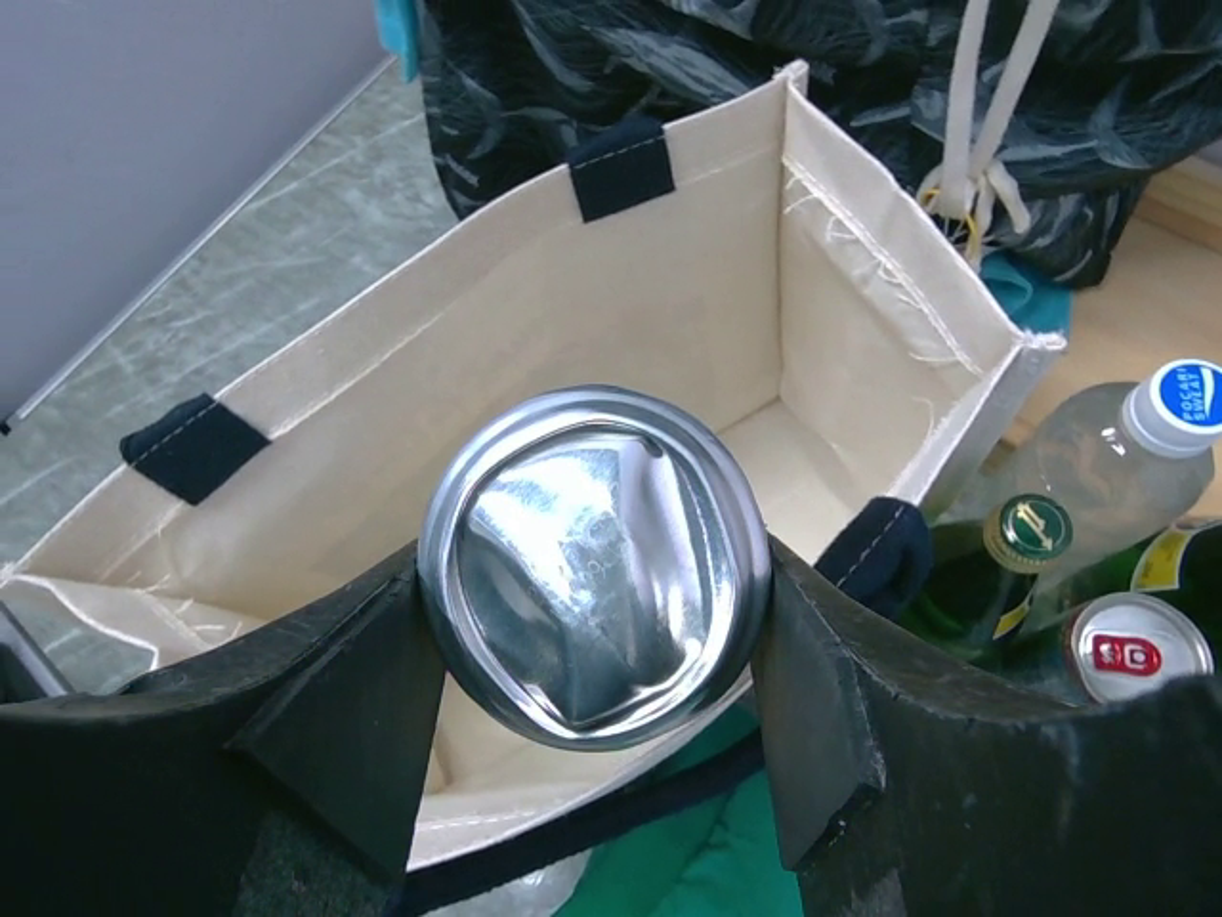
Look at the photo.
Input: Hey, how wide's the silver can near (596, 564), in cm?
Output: Maybe 5.0 centimeters.
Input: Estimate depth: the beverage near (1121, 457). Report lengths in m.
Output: I'd say 0.288 meters.
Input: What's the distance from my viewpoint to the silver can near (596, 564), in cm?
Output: It's about 11.1 centimeters away.
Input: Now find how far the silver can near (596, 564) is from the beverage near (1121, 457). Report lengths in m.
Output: roughly 0.266 meters
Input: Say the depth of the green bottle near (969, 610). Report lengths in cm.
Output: Roughly 32.3 centimeters.
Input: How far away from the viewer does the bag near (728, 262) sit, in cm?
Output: It's about 34.8 centimeters away.
